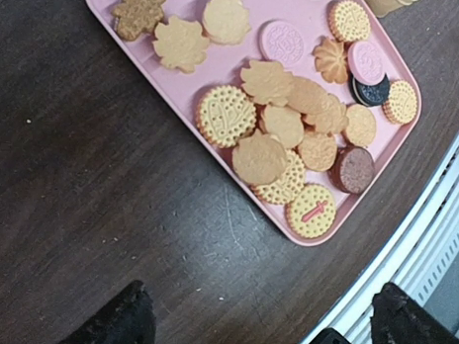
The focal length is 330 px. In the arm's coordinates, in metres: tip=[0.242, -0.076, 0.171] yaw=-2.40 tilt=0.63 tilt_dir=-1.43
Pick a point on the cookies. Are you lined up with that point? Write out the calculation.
Cookies: pixel (281, 121)
Spot straight below the gripper: (180, 214)
Gap right in the image ≈ 0.076 m
Gap up in the image ≈ 0.074 m
Image right, in the arm's axes = (cos(yaw), sin(yaw)) = (cos(-2.40), sin(-2.40)) = (-0.737, -0.675)
Image up, in the arm's axes = (-sin(yaw), cos(yaw)) = (0.675, -0.737)
Move = gap right × image right + gap up × image up = 0.076 × (-0.737, -0.675) + 0.074 × (0.675, -0.737) = (-0.006, -0.106) m
Goal = tip + move = (0.242, -0.076) + (-0.006, -0.106) = (0.236, -0.182) m
Distance to move = √((-0.006)² + (-0.106)²) = 0.106 m
Lined up (within 0.02 m)? 0.106 ≥ 0.02, so no
